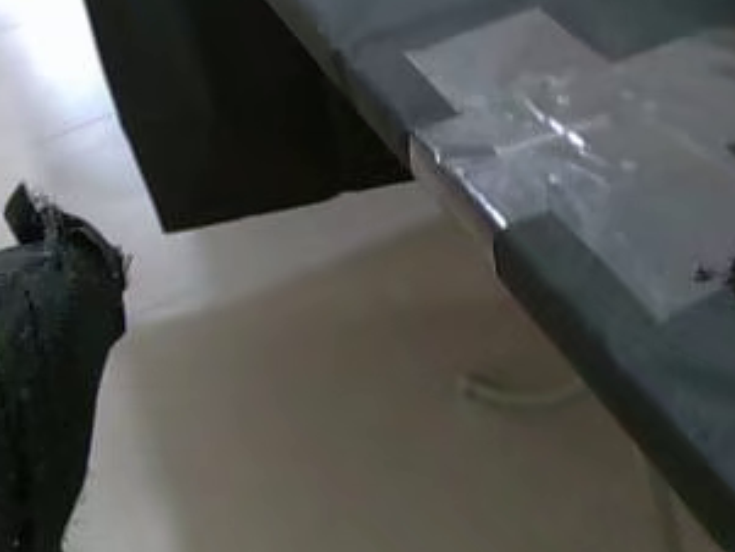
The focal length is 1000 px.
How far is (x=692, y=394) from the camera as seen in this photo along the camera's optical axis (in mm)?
214

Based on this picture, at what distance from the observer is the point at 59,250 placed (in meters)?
0.091

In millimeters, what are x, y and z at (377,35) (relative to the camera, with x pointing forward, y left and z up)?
(354, -3, 87)

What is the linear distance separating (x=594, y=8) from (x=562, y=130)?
79 millimetres

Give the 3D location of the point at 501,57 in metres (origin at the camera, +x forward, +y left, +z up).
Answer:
(0.330, -0.045, 0.074)

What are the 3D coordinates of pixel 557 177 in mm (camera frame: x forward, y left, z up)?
(275, -53, 28)

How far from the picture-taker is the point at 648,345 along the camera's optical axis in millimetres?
227

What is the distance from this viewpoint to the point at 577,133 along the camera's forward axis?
290 mm

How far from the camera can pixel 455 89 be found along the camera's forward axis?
0.318 meters

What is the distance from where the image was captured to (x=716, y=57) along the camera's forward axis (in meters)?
0.311

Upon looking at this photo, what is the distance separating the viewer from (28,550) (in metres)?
0.080

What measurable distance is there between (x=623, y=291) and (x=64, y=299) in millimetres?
175

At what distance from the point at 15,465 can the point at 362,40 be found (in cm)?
29.5

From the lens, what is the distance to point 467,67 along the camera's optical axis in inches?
12.89

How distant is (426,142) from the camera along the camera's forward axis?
303 mm
